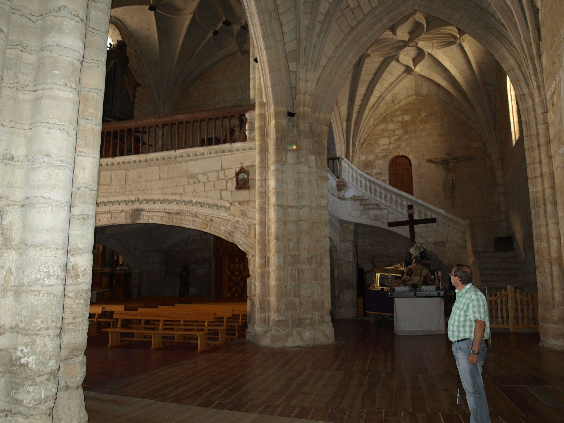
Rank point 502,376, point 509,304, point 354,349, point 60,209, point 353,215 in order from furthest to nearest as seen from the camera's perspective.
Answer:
point 353,215, point 509,304, point 354,349, point 502,376, point 60,209

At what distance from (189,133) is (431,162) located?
9.29 metres

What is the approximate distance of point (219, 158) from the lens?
8180mm

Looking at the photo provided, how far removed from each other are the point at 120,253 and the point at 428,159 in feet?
38.0

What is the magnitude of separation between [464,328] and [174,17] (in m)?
13.9

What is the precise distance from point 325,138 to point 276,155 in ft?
4.03

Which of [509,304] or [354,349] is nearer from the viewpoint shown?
[354,349]

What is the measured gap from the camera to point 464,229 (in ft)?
37.4

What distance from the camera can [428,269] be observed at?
343 inches

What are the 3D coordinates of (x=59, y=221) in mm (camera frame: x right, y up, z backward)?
(-1402, -64, -2592)

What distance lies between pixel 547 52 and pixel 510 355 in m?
4.66

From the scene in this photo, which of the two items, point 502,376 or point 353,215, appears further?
point 353,215

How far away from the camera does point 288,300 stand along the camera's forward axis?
7242 mm

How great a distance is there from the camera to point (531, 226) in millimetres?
9695

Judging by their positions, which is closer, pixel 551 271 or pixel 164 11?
pixel 551 271

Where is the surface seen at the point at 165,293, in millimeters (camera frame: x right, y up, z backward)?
(-4022, -2808, -14156)

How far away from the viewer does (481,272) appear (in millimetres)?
10984

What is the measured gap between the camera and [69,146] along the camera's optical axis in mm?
2691

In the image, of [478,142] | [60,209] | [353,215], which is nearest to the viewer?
[60,209]

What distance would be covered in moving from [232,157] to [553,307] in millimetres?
6340

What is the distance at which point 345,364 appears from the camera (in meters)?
5.53

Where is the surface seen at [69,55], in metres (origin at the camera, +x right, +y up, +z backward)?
(-1.42, 1.05, -2.75)

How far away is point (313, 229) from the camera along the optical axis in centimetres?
762
